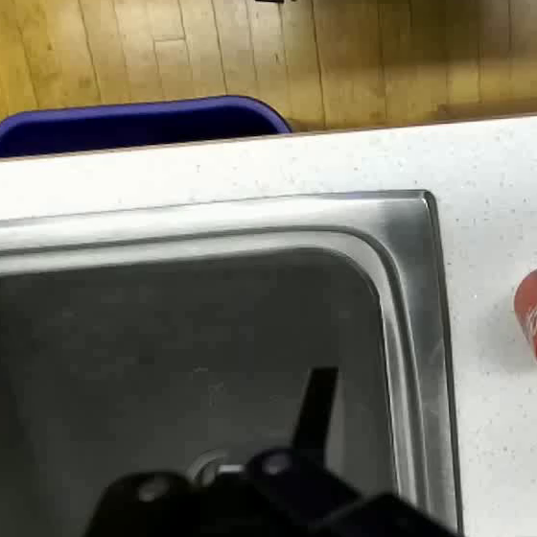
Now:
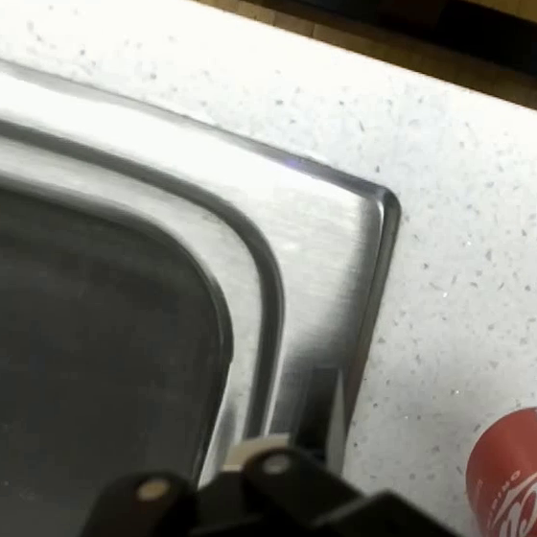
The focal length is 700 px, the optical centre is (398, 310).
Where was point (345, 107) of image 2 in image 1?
[388, 158]
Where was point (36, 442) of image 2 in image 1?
[283, 373]
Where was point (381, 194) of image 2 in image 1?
[422, 193]
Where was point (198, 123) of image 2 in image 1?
[322, 194]
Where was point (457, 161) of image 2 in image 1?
[454, 162]
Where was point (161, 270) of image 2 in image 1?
[313, 256]
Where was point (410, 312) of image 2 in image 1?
[458, 244]
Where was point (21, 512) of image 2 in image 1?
[290, 413]
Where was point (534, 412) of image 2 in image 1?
out of view
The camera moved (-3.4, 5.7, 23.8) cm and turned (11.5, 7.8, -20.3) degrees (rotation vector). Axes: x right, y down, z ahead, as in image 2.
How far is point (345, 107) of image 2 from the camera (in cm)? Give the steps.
Match in image 1: (388, 158)
Lens distortion: small
Corrected for the turn = (388, 158) rotated by (-11.5, -7.8, 20.3) degrees = (323, 287)
Parallax in y = 287 - 107 = 180 px
Pixels from centre = 287 - 310 = -23 px
Depth = (focal length * move down - pixels from centre * move ahead) / parallax = (700 * 5.7 - (-23) * 23.8) / 180 = (3990 - (-547.4)) / 180 = 4537.4 / 180 = 25.2 cm
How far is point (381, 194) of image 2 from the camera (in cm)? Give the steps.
Match in image 1: (422, 193)
Lens distortion: small
Corrected for the turn = (422, 193) rotated by (-11.5, -7.8, 20.3) degrees = (343, 330)
Parallax in y = 330 - 194 = 136 px
Pixels from centre = 330 - 310 = 20 px
Depth = (focal length * move down - pixels from centre * move ahead) / parallax = (700 * 5.7 - 20 * 23.8) / 136 = (3990 - 476) / 136 = 3514 / 136 = 25.8 cm
